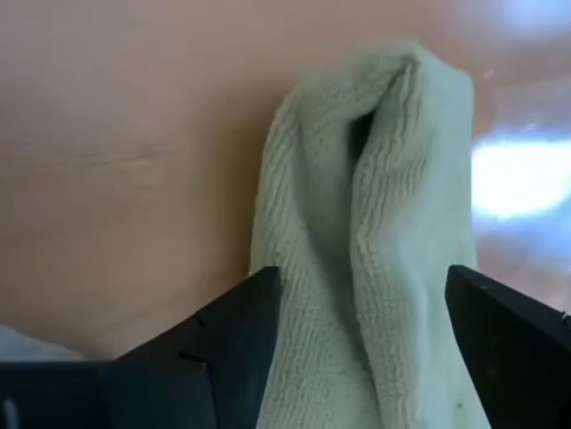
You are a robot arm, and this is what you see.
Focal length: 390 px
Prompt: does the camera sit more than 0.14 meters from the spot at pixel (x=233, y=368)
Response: No.

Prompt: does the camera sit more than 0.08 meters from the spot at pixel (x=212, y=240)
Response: Yes.

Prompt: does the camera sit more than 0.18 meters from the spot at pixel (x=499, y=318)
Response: No.

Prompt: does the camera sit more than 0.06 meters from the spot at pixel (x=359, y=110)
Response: Yes.

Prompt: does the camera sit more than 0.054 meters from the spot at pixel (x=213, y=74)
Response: Yes.

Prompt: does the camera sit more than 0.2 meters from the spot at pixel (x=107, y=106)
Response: No.

